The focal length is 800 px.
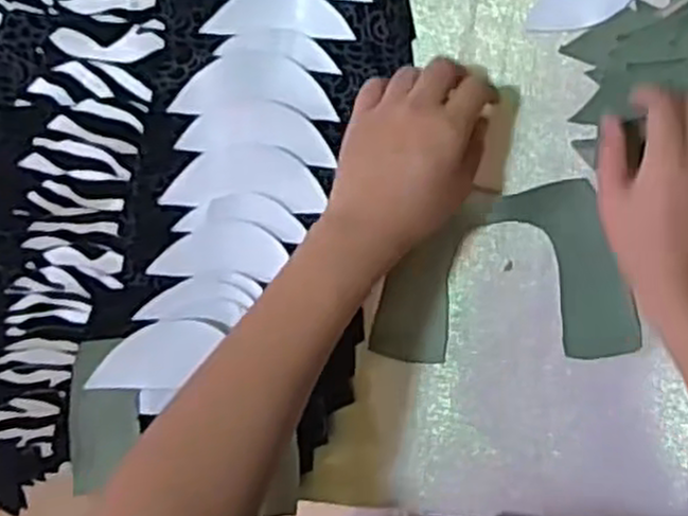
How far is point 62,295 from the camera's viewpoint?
1.884ft

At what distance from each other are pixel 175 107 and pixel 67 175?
8.5 cm

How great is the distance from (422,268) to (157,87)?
0.663 ft

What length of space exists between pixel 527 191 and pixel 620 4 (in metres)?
0.131

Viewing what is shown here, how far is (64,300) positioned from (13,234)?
0.052 metres

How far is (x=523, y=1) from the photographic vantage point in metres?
0.501

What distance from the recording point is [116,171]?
0.562 metres

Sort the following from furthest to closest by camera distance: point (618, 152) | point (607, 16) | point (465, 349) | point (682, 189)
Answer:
point (465, 349) → point (607, 16) → point (618, 152) → point (682, 189)

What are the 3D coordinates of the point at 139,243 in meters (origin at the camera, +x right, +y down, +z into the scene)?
(-0.129, -0.009, 0.563)

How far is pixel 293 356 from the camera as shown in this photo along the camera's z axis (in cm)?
40.2

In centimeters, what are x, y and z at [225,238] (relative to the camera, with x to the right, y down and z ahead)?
(-7.4, -1.2, 55.2)

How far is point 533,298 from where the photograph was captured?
523 millimetres

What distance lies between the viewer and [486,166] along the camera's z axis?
1.692 feet

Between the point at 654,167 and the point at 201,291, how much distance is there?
308 mm

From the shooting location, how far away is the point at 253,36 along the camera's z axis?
0.527 m

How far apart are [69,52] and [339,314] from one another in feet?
0.868

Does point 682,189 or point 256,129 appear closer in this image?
point 682,189

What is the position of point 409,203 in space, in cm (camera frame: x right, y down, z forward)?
(3.6, -2.9, 43.0)

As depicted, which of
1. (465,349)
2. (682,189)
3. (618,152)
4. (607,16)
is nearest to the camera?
(682,189)

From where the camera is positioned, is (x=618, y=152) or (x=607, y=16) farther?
(x=607, y=16)

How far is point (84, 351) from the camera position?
56.8 centimetres

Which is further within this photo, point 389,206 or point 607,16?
point 607,16

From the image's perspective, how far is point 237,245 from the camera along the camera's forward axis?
55.3 cm
